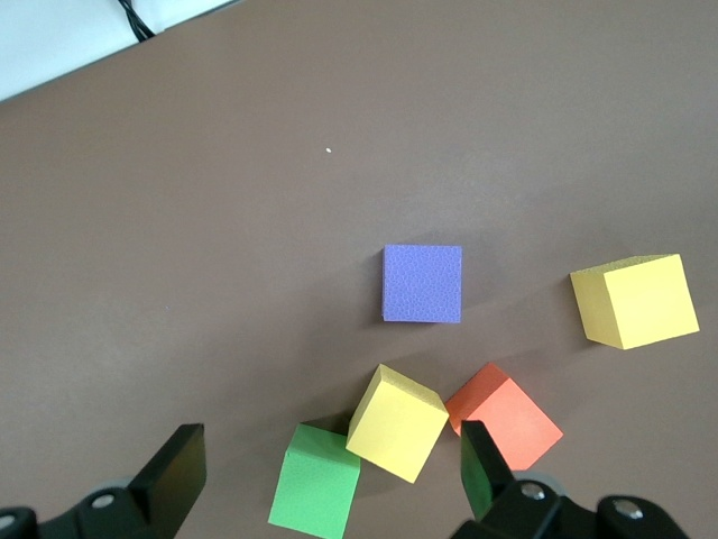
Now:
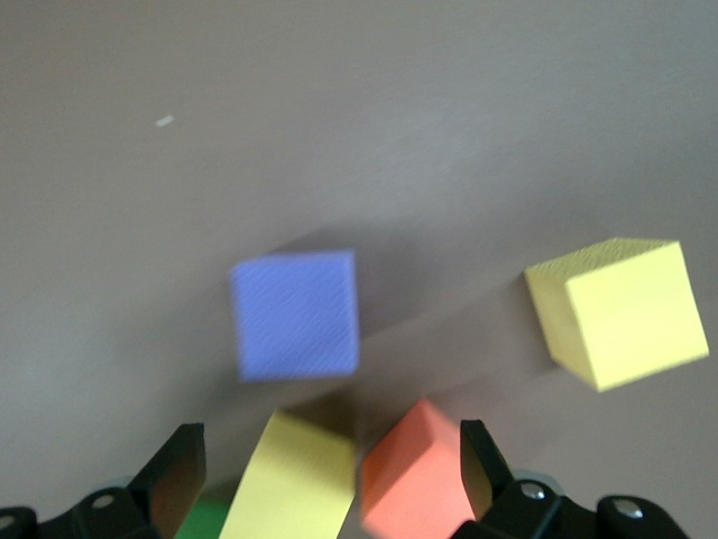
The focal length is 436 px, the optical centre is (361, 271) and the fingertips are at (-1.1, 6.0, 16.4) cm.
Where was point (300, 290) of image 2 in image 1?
[427, 265]
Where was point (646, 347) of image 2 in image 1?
[657, 323]
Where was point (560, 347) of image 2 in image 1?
[594, 326]
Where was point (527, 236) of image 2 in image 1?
[573, 249]
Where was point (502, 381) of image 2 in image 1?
[549, 353]
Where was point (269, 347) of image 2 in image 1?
[404, 300]
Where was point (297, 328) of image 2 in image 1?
[423, 290]
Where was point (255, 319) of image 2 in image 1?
[396, 281]
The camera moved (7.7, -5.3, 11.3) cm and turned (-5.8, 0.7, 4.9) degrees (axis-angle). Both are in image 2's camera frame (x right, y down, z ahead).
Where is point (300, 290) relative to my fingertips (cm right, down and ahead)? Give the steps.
Match in image 1: (427, 265)
Lens distortion: small
Corrected for the turn = (427, 265) rotated by (5.8, -0.7, -4.9) degrees = (419, 215)
Shift in x = 419 - 300 = 119 px
Pixels from centre = 419 - 361 = 58 px
Depth = (focal length * move right - pixels from centre * move ahead) / shift = (436 * 7.7 - 58 * 11.3) / 119 = (3357.2 - 655.4) / 119 = 2701.8 / 119 = 22.7 cm
Right of the camera = (x - centre x) * depth / focal length = (300 - 361) * 22.7 / 436 = -3.2 cm
Down from the camera = (y - centre y) * depth / focal length = (290 - 271) * 22.7 / 436 = 1.0 cm
Offset = (right, down, depth) - fingertips = (-3.2, 1.0, 22.7) - (-1.1, 6.0, 16.4) = (-2.1, -5.0, 6.3) cm
Between the fingers? no
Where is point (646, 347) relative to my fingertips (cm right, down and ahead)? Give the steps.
Match in image 1: (657, 323)
Lens distortion: small
Corrected for the turn = (657, 323) rotated by (5.8, -0.7, -4.9) degrees = (650, 254)
Shift in y = 254 - 347 = -93 px
Pixels from centre = 254 - 271 = -17 px
Depth = (focal length * move down - pixels from centre * move ahead) / shift = (436 * (-5.3) - (-17) * 11.3) / (-93) = (-2310.8 - (-192.1)) / (-93) = -2118.7 / (-93) = 22.8 cm
Right of the camera ≈ 15.1 cm
Down from the camera ≈ 4.0 cm
Offset = (right, down, depth) - fingertips = (15.1, 4.0, 22.8) - (-1.1, 6.0, 16.4) = (16.2, -2.0, 6.4) cm
Between the fingers? no
